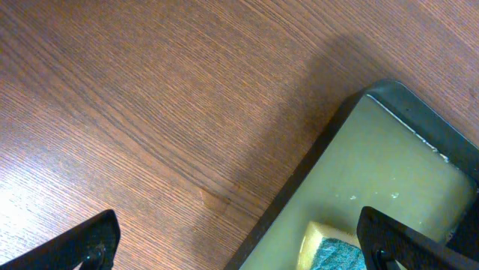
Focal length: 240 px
Measured from the fingertips, the shallow pale liquid is 201 mm away.
